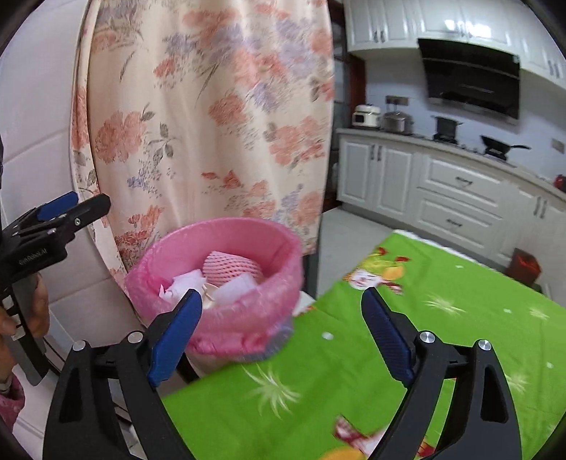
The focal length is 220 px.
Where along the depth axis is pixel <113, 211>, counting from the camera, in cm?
about 32.2 centimeters

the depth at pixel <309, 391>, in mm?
about 192 millimeters

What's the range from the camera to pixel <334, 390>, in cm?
about 19.0 centimeters

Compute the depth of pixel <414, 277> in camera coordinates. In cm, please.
about 34.0 centimeters

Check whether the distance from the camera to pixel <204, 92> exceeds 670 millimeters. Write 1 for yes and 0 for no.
0

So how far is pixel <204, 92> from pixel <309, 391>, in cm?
about 53.5 centimeters

